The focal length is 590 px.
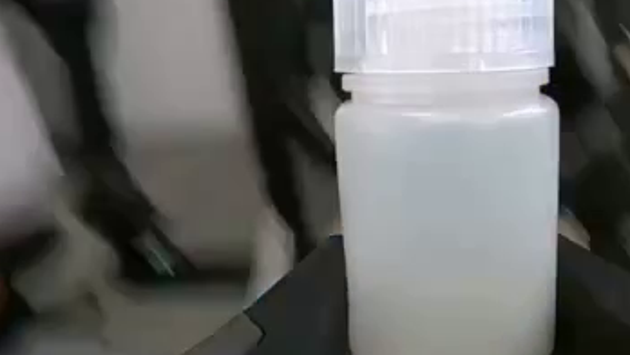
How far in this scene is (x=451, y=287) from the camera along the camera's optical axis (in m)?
0.079

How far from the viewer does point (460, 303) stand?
8.0 centimetres

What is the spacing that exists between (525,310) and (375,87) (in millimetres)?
38

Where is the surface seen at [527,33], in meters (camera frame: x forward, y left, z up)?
(0.074, -0.028, 0.019)

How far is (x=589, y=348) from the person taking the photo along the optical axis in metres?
0.076

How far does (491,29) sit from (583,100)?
0.585ft

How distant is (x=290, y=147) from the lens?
2.198 ft

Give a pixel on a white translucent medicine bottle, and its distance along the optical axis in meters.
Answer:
[444, 187], 0.076 meters

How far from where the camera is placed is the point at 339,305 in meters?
0.086

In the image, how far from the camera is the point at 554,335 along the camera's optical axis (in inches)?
3.43

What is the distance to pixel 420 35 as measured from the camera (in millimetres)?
74

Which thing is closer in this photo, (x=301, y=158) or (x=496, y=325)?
(x=496, y=325)

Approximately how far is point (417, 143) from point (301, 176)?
1.989 ft

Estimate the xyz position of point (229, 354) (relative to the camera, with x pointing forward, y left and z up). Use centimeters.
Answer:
(6.8, 0.9, -1.9)

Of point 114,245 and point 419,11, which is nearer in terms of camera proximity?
point 419,11

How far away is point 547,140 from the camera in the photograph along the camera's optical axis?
7.7cm

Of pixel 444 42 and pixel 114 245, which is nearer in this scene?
pixel 444 42
